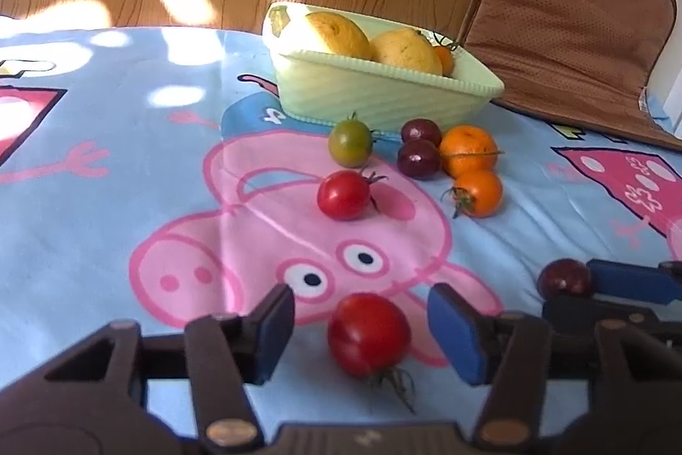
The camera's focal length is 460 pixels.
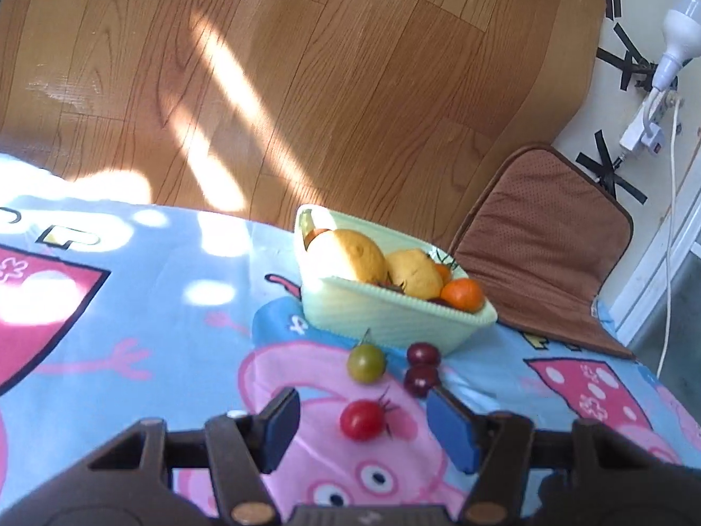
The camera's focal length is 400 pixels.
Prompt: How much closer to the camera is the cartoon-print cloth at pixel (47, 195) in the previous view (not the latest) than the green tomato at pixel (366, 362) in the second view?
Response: 72mm

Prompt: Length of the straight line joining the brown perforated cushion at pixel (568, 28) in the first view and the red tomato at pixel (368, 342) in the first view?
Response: About 566mm

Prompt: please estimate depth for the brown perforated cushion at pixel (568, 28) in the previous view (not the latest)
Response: About 562mm

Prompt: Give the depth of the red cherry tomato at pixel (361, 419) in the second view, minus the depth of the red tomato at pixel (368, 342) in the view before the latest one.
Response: 69mm

